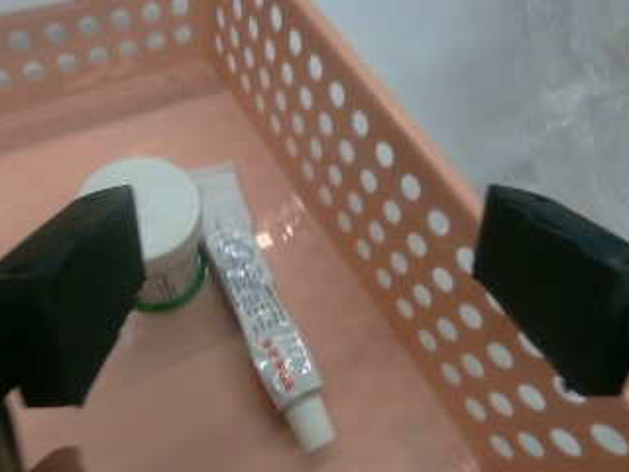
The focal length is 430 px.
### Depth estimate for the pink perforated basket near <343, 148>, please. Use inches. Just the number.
7

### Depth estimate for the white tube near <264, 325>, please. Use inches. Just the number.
6

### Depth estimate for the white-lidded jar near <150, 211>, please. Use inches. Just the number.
5

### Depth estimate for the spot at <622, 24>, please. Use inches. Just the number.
13

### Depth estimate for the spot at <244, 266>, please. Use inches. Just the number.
7

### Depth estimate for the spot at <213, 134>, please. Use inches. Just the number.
9

